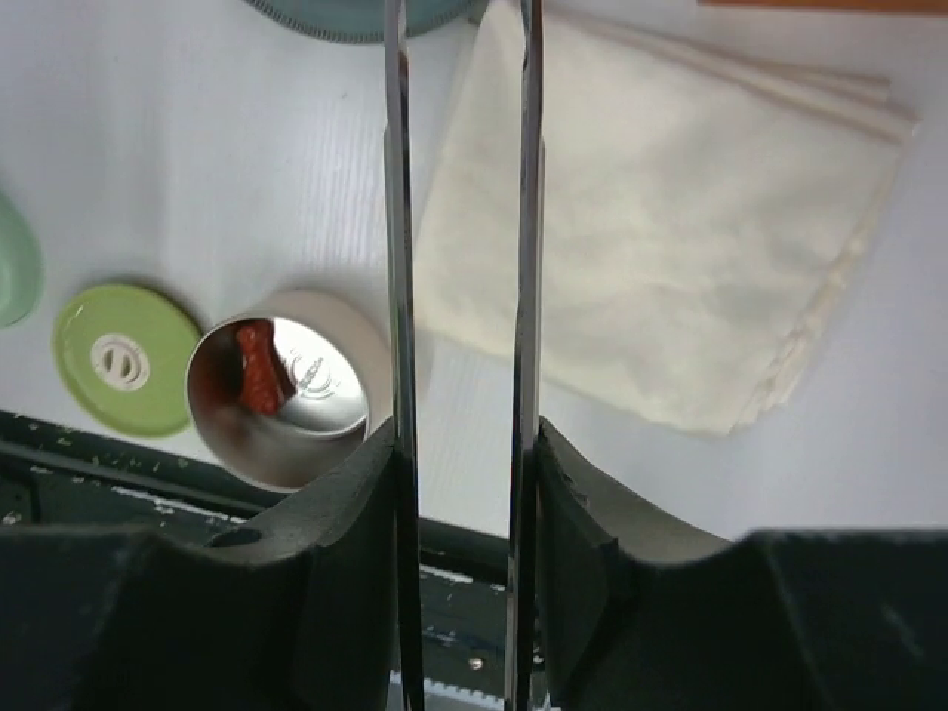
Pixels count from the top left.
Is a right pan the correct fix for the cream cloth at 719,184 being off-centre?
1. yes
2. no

1. yes

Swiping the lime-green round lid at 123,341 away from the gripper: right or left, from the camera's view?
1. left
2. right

1. left

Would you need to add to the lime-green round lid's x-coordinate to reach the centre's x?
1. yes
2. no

1. yes

